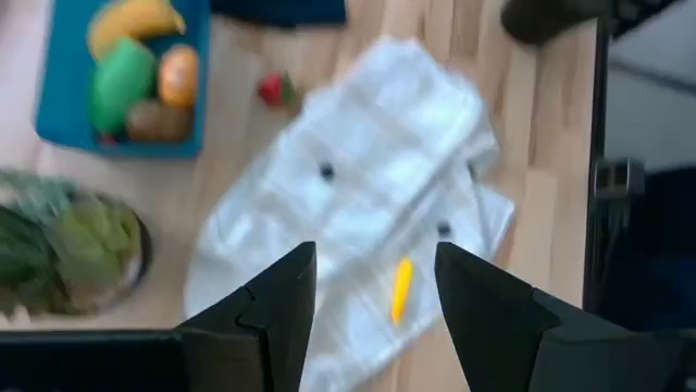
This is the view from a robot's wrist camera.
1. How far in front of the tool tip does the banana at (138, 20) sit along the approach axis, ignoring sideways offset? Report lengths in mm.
296 mm
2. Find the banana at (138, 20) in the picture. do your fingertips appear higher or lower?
lower
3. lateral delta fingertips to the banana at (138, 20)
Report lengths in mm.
left: 225 mm
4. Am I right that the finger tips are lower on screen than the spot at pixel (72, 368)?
no
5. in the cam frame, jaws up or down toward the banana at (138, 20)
up
